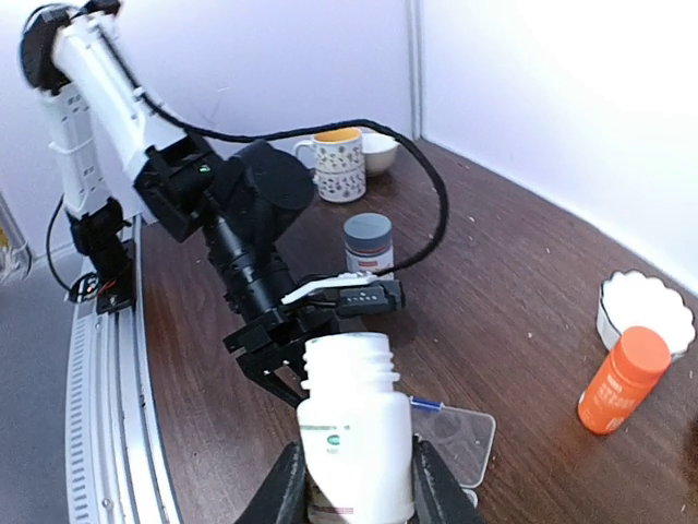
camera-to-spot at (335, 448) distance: 7.4 cm
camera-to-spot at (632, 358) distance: 22.8 cm
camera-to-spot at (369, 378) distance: 8.3 cm
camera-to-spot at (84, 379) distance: 37.2 cm
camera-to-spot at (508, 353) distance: 37.6 cm
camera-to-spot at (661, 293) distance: 36.0 cm
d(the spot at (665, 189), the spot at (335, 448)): 62.1 cm
